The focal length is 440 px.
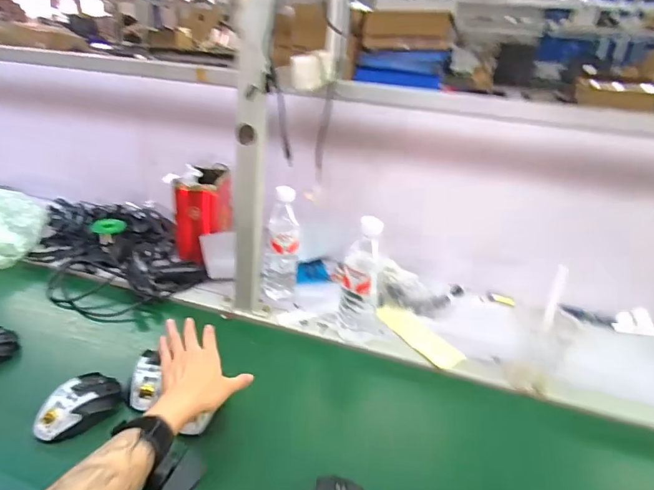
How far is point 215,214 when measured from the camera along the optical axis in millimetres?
902

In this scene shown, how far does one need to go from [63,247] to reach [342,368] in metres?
0.685

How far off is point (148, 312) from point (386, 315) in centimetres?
47.3

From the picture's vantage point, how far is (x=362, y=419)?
82.8 centimetres

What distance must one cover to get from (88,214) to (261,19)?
0.765m

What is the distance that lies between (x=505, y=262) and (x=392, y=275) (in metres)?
0.245

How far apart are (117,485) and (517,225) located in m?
0.869

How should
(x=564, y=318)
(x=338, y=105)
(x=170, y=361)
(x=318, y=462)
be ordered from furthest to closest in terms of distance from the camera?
1. (x=338, y=105)
2. (x=318, y=462)
3. (x=564, y=318)
4. (x=170, y=361)

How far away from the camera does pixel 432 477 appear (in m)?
0.788

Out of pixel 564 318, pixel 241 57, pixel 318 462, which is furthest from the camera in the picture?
pixel 318 462

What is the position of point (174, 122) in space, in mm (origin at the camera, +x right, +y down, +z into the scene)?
(-413, -332, 1147)

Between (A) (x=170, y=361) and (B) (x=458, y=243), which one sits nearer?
(A) (x=170, y=361)

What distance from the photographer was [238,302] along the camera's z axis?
0.823 metres

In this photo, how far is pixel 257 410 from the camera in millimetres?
805

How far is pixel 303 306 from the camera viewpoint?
0.907m

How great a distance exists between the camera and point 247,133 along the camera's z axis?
0.684 metres

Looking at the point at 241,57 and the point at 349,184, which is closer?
the point at 241,57

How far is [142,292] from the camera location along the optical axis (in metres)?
0.807

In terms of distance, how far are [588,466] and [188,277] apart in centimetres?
76.0

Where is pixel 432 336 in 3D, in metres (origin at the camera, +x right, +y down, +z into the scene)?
(0.195, 0.171, 0.847)

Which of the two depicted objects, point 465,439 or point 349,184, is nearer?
point 465,439

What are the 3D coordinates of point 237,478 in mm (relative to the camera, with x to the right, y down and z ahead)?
(-162, 420, 775)

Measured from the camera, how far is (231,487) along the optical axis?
2.519ft
